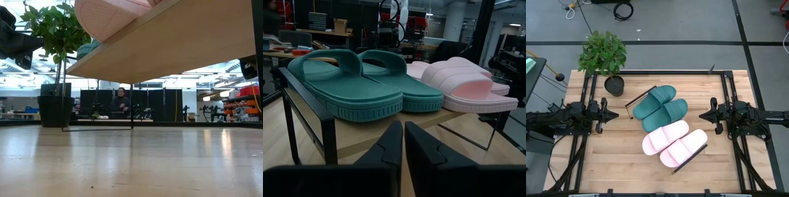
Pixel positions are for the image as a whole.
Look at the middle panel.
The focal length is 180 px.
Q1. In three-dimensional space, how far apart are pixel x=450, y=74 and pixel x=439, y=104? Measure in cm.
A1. 7.0 cm

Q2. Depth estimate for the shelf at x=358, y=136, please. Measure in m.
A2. 0.176 m

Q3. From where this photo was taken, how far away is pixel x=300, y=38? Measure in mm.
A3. 2660 mm

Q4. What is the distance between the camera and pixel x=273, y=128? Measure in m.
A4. 0.423 m

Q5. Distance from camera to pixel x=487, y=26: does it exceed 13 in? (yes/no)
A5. yes

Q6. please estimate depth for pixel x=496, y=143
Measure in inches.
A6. 19.5 in

